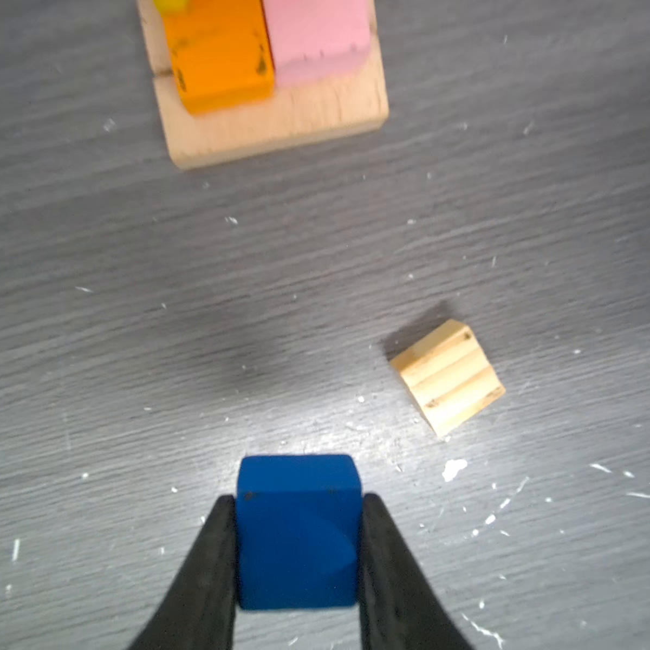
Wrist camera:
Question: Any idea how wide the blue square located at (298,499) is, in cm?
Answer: 2.8 cm.

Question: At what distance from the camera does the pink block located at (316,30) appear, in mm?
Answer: 104 mm.

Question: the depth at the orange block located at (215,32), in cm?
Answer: 10.3 cm.

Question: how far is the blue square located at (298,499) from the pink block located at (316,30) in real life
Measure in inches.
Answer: 4.6 in.

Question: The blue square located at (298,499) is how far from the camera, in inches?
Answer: 3.3 in.

